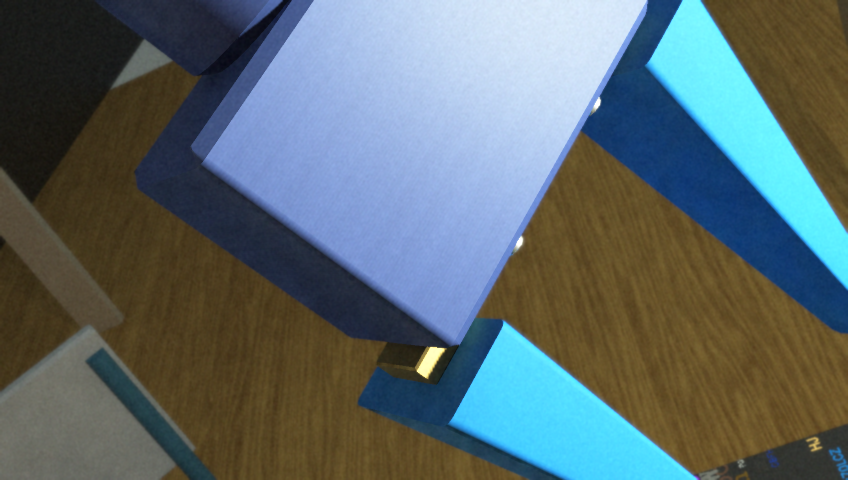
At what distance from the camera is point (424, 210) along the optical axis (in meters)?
0.19

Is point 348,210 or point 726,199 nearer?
point 348,210

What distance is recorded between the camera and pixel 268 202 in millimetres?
174

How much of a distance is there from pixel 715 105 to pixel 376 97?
3.29 inches

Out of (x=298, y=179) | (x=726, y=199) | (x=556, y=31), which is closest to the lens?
(x=298, y=179)

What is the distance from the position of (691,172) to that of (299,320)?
97.12 inches

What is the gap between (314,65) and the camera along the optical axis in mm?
178

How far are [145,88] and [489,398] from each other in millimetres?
4431

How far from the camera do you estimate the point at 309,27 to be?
7.02 inches

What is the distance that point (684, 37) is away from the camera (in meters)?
0.22

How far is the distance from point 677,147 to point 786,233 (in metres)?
0.04

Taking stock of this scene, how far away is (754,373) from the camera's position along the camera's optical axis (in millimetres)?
1932

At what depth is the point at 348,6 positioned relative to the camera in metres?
0.18

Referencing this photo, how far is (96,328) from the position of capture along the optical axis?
3.03m

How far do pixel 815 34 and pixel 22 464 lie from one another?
215.8 centimetres

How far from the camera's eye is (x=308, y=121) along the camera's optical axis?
17.8cm

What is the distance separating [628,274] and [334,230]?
7.055 feet

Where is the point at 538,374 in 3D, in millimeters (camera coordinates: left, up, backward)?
(-22, -26, -202)

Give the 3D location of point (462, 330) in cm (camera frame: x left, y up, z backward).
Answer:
(-0.7, -1.6, -19.1)

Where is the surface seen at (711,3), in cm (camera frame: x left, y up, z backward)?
(-81.9, 67.3, -298.6)

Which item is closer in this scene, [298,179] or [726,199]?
[298,179]

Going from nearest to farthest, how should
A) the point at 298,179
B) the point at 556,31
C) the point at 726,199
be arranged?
the point at 298,179
the point at 556,31
the point at 726,199
